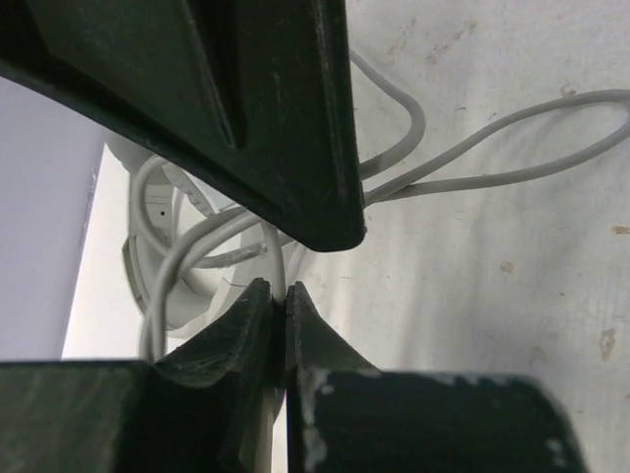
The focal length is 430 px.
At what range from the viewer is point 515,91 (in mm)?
198

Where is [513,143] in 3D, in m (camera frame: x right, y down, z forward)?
(0.088, -0.041, 0.194)

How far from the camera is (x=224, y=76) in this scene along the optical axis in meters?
0.074

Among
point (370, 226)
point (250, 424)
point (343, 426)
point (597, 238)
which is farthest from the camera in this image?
point (370, 226)

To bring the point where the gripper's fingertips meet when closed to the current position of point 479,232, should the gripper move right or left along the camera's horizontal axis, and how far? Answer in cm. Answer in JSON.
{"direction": "right", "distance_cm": 8.7}

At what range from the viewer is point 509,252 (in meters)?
0.187

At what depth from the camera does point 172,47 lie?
0.228 ft

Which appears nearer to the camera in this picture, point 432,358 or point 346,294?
point 432,358

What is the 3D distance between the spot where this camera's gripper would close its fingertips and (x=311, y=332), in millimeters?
54

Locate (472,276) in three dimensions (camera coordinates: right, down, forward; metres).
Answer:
(0.071, 0.018, 0.195)

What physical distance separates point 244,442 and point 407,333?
0.154 meters

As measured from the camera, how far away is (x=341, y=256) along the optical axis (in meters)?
0.248

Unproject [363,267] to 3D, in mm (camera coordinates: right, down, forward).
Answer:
(26, 17, 235)

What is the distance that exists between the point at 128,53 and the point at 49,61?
1.4cm

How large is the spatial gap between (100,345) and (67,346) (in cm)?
9.9

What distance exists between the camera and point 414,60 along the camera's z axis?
0.239 meters

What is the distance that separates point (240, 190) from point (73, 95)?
0.035 meters

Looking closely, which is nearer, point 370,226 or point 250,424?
point 250,424

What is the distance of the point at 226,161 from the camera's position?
0.276ft

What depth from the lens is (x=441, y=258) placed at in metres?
0.207

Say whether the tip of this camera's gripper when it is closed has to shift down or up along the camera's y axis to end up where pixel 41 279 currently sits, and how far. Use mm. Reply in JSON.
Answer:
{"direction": "down", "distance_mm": 33}

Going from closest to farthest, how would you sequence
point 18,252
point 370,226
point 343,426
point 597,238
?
1. point 343,426
2. point 597,238
3. point 370,226
4. point 18,252

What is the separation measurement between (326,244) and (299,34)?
4.4 centimetres

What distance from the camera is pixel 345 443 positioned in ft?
0.101

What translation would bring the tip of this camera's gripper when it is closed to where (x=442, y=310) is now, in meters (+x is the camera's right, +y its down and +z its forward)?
(0.072, 0.016, 0.053)

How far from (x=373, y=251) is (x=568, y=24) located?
0.441 feet

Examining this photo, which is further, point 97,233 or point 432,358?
point 97,233
